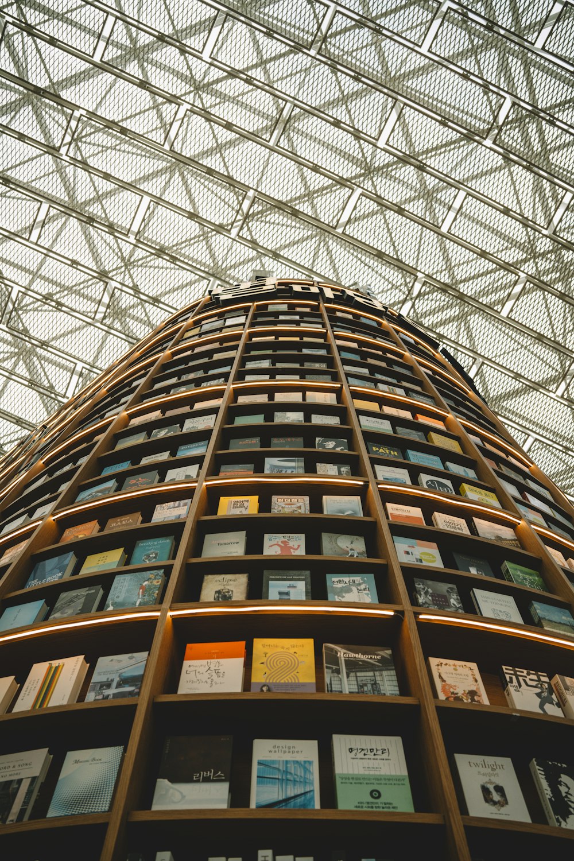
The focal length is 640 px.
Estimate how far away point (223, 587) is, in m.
3.453
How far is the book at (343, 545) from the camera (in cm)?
377.1
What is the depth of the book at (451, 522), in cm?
418.0
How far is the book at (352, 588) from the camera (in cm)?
340.0
